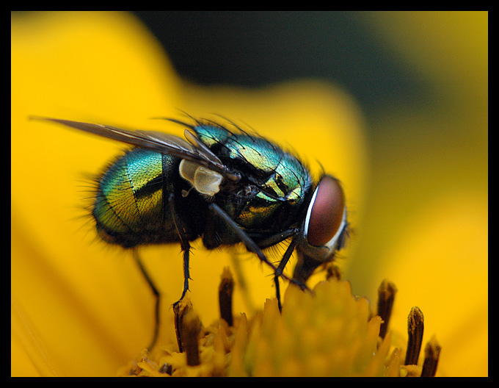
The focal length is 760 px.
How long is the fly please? 0.4 in.
